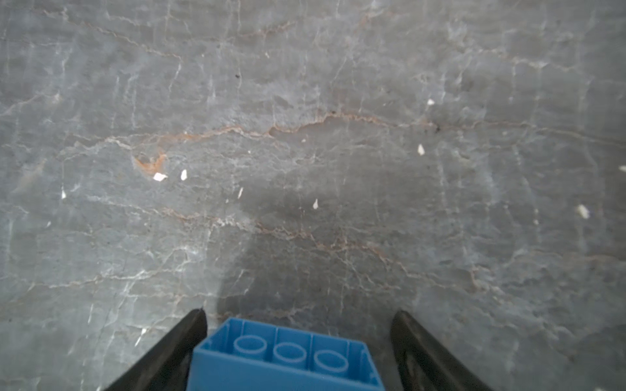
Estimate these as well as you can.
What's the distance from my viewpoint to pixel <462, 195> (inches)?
Approx. 4.1 in

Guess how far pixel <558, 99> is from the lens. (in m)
Approx. 0.105 m

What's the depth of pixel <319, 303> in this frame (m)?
Approx. 0.102 m

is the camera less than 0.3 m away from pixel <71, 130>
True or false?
True

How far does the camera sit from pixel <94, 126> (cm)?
Approx. 13.0 cm

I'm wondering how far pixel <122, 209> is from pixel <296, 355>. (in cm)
Approx. 11.4 cm

